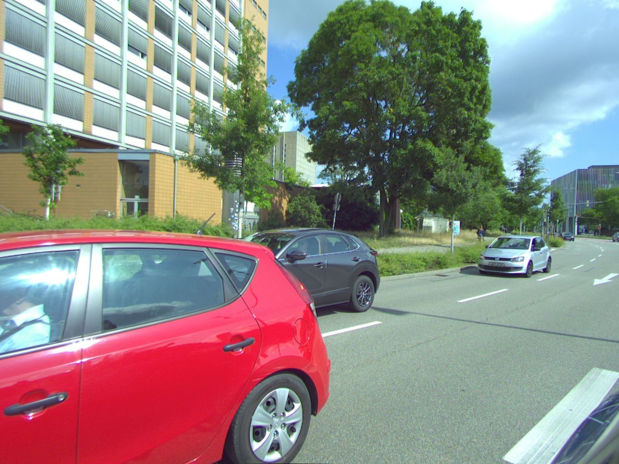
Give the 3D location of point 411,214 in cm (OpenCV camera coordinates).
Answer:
(1718, -282, 6580)

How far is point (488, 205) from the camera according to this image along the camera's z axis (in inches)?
2347

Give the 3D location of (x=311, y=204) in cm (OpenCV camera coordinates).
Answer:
(16, -251, 3590)

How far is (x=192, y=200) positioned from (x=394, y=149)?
1333 cm

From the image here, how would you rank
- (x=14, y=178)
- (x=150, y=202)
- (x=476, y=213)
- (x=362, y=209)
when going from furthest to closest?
(x=476, y=213), (x=362, y=209), (x=14, y=178), (x=150, y=202)

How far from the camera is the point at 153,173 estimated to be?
2071 cm

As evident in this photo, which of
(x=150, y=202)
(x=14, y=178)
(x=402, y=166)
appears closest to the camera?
(x=150, y=202)

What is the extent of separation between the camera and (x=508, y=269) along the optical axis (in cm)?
1358

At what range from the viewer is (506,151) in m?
29.3

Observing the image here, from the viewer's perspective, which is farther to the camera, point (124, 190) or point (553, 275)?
point (124, 190)

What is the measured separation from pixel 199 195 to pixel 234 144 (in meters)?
16.0

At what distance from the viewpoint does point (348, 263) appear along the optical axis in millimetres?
6975

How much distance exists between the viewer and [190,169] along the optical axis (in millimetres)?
8448

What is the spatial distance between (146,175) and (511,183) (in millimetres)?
24186

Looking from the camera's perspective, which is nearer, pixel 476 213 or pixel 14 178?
pixel 14 178

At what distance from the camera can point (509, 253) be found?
1372 cm

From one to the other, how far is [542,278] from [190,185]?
18.7 m

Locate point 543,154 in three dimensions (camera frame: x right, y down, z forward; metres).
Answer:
(14.97, -4.83, 25.35)

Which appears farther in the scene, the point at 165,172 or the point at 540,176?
the point at 540,176

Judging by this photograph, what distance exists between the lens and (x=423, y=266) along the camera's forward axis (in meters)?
14.1

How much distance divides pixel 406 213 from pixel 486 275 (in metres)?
53.5

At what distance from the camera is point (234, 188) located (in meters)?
8.87

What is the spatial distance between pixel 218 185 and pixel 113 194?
15.4 metres
